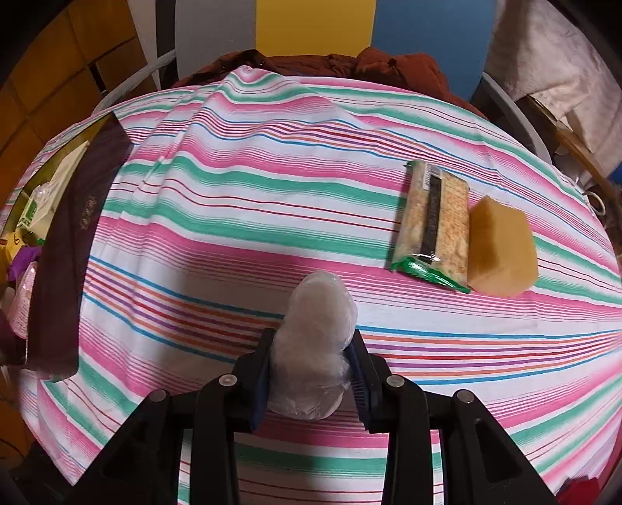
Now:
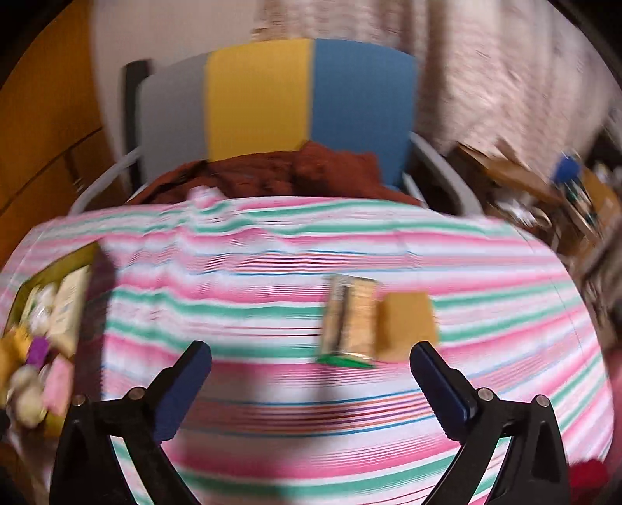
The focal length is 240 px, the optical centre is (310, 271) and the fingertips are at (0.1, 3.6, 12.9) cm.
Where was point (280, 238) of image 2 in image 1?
[345, 111]
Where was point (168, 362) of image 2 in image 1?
[174, 246]
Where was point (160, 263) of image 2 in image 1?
[182, 130]
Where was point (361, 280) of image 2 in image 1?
[450, 175]
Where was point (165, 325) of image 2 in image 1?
[175, 198]
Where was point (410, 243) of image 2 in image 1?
[495, 160]
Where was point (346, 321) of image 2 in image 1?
[436, 219]
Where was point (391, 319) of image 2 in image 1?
[495, 226]
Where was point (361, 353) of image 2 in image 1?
[454, 267]
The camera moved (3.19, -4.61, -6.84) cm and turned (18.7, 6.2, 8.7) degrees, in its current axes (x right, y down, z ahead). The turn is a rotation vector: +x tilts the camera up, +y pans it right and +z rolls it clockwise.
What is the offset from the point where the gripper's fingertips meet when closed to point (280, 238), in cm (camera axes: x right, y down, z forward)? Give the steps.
Same point in image 1: (345, 111)
Lens distortion: too large to triangulate
Estimated depth ≈ 31.0 cm
Right of the camera = (x − centre x) × depth / focal length = (280 − 310) × 31.0 / 240 = -3.9 cm
Down from the camera = (y − centre y) × depth / focal length = (238 − 271) × 31.0 / 240 = -4.3 cm
From the fingertips = (right, down, depth) − fingertips = (-3.9, -4.3, 31.0) − (0.1, 3.6, 12.9) = (-4.0, -7.9, 18.1) cm
Between the fingers? no
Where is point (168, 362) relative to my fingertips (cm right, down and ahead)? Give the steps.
Same point in image 1: (174, 246)
Lens distortion: too large to triangulate
Estimated depth ≈ 19.4 cm
Right of the camera ≈ -14.0 cm
Down from the camera ≈ 8.9 cm
From the fingertips = (right, down, depth) − fingertips = (-14.0, 8.9, 19.4) − (0.1, 3.6, 12.9) = (-14.1, 5.3, 6.5) cm
Between the fingers? no
